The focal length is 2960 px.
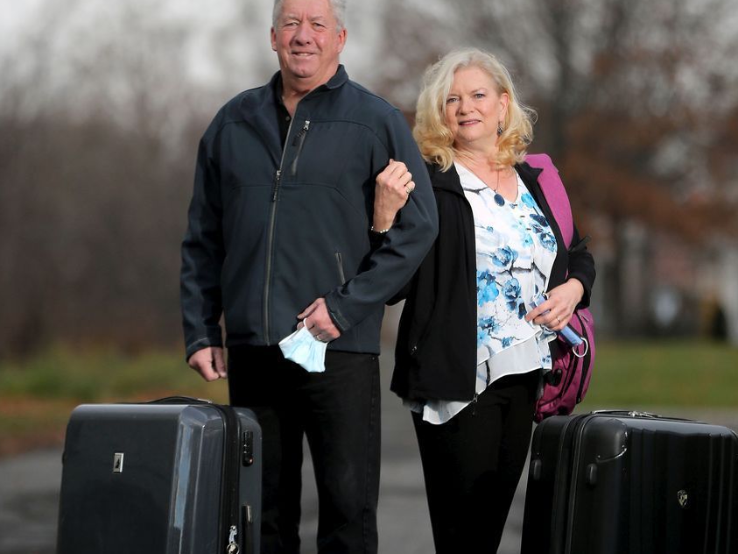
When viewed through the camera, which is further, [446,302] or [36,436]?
[36,436]

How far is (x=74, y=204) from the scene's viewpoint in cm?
5348

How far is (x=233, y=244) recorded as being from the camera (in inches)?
341

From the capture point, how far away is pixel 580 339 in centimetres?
913

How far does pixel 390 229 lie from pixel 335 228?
0.54 ft

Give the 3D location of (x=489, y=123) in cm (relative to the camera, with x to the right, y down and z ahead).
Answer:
(38, -48, 925)

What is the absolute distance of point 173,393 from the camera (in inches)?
1443

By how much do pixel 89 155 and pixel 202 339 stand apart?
179 feet

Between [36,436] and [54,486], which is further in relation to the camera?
[36,436]

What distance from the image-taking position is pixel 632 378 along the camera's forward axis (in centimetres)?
4989

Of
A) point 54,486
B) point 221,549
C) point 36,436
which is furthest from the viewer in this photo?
point 36,436

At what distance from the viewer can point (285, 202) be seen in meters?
8.51

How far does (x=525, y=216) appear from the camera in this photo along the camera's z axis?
30.0 feet

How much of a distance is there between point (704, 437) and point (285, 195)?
4.66ft

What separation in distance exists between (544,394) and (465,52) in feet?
3.66

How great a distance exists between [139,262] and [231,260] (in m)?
48.7

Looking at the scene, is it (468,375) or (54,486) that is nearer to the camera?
(468,375)

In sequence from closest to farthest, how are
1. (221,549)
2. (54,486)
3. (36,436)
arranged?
(221,549) < (54,486) < (36,436)

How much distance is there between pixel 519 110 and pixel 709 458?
1.37 meters

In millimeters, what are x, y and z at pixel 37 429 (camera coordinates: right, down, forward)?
(-3096, 1417, 27592)

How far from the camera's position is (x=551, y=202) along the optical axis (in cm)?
942

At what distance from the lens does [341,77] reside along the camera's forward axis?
884 cm

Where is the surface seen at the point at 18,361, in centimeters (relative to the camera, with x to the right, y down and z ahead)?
(-500, 121, 4220)
